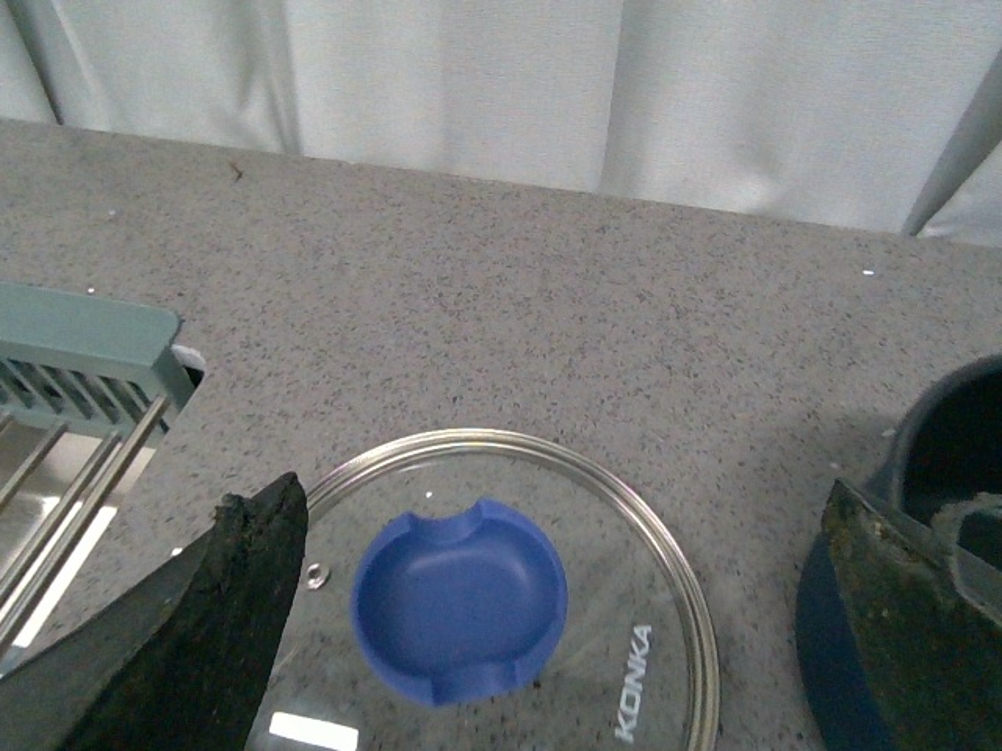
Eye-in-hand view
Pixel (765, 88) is 75 millimetres above the table.
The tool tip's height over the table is 138 millimetres.
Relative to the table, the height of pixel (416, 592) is 51 millimetres.
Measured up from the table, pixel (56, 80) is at 25 millimetres.
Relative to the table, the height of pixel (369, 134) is 21 millimetres.
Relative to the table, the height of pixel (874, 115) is 71 millimetres.
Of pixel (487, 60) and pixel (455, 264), pixel (455, 264) is lower.
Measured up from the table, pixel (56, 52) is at 44 millimetres.
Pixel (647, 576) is 0 millimetres above the table.
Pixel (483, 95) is 57 millimetres above the table.
